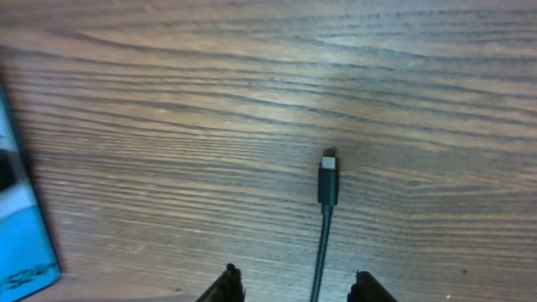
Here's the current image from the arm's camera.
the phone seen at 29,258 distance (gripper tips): 217 millimeters
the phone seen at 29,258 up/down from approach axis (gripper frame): 68 millimeters down
